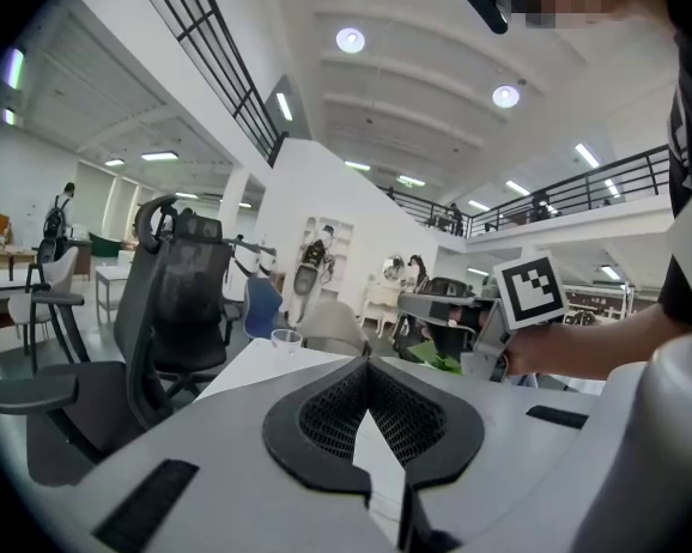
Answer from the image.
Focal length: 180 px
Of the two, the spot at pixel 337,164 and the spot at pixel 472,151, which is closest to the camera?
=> the spot at pixel 337,164
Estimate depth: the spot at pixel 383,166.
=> 706 centimeters, roughly.
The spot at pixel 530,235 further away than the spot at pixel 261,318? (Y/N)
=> Y
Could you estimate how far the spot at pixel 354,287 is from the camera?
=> Close to 354 centimeters.
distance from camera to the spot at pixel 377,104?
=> Roughly 412 centimeters from the viewpoint.
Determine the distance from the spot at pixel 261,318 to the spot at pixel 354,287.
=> That's roughly 231 centimeters.
